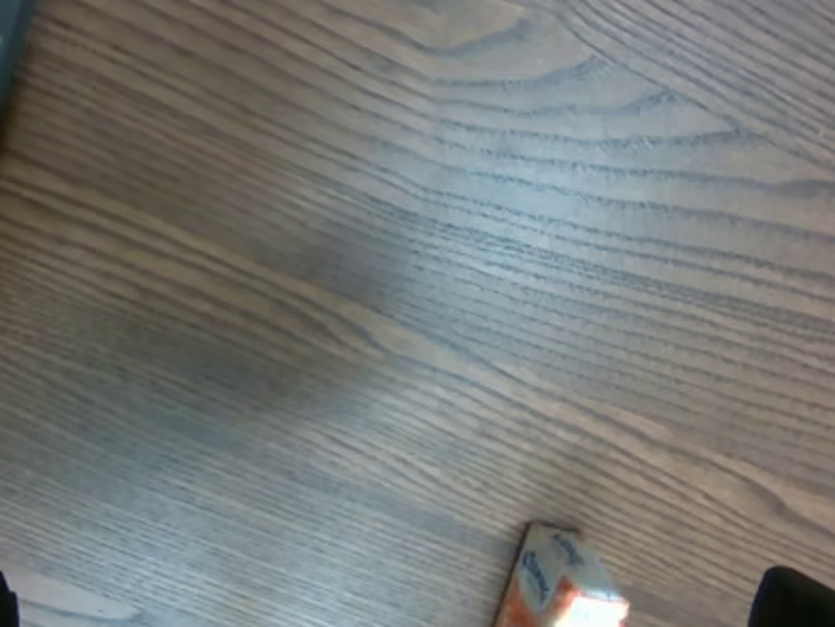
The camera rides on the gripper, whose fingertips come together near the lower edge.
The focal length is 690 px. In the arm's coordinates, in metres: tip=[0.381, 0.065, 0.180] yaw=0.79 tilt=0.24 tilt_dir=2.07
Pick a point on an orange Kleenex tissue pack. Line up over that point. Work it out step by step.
Orange Kleenex tissue pack: at (564, 608)
Where the gripper would land: (335, 344)
Offset right in the image ≈ 0.083 m
Offset up in the image ≈ -0.089 m
Image right, in the arm's axes = (cos(yaw), sin(yaw)) = (cos(0.79), sin(0.79)) = (0.704, 0.710)
Image up, in the arm's axes = (-sin(yaw), cos(yaw)) = (-0.710, 0.704)
Move = offset right × image right + offset up × image up = 0.083 × (0.704, 0.710) + (-0.089) × (-0.710, 0.704) = (0.122, -0.004) m
Goal = tip + move = (0.381, 0.065) + (0.122, -0.004) = (0.503, 0.061) m
Length of the move = √(0.122² + (-0.004)²) = 0.122 m
Lined up before moving (within 0.02 m)? 0.122 ≥ 0.02, so no
